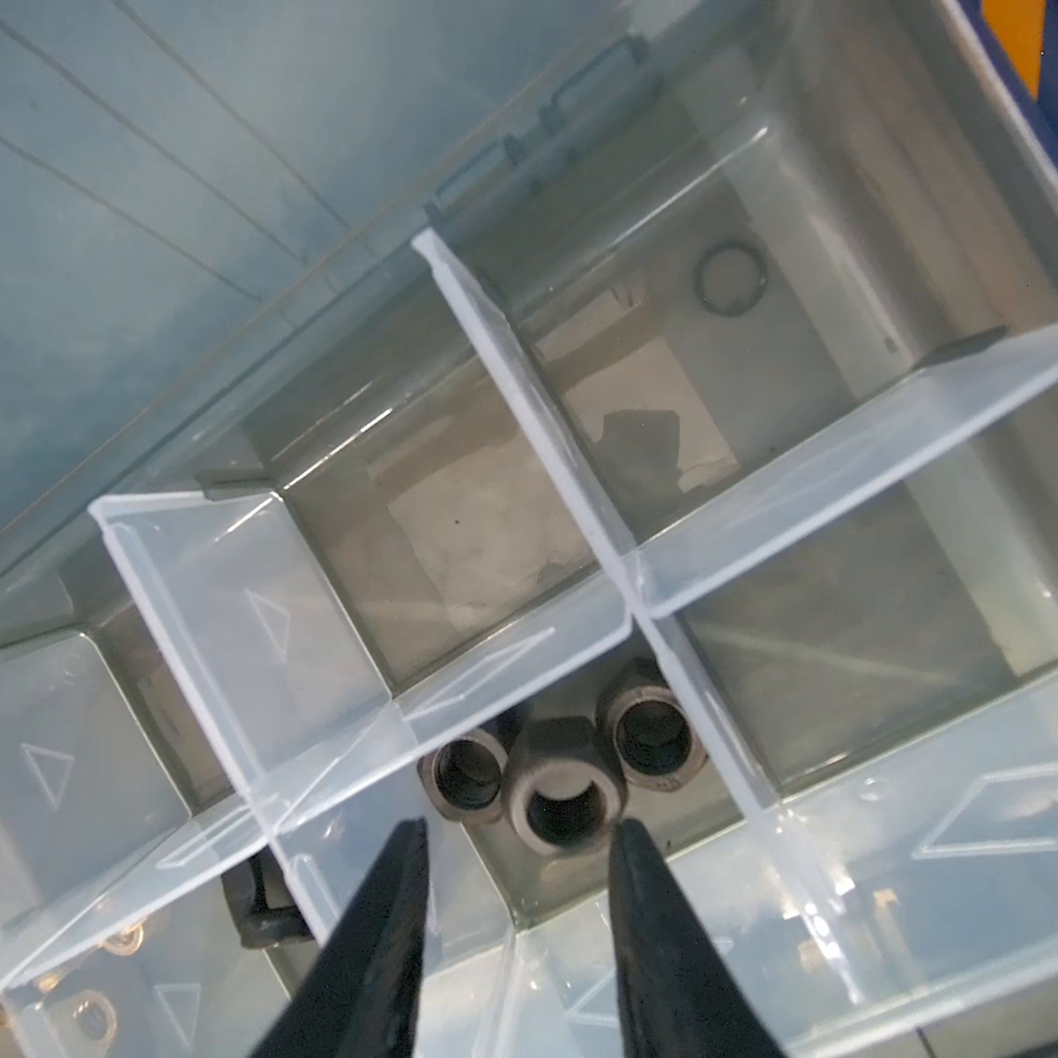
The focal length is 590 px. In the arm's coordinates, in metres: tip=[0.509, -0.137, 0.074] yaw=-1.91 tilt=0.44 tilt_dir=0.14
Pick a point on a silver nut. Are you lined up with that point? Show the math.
Silver nut: pixel (645, 725)
Where the gripper would land: (544, 754)
Gap right in the image ≈ 0.021 m
Gap up in the image ≈ 0.000 m
Image right, in the arm's axes = (cos(yaw), sin(yaw)) = (cos(-1.91), sin(-1.91)) = (-0.333, -0.943)
Image up, in the arm's axes = (-sin(yaw), cos(yaw)) = (0.943, -0.333)
Move = gap right * image right + gap up * image up = 0.021 * (-0.333, -0.943) + 0.000 * (0.943, -0.333) = (-0.007, -0.020) m
Goal = tip + move = (0.509, -0.137) + (-0.007, -0.020) = (0.502, -0.157) m
Length of the move = sqrt((-0.007)^2 + (-0.020)^2) = 0.021 m
Lined up (within 0.02 m)? 0.021 >= 0.02, so no
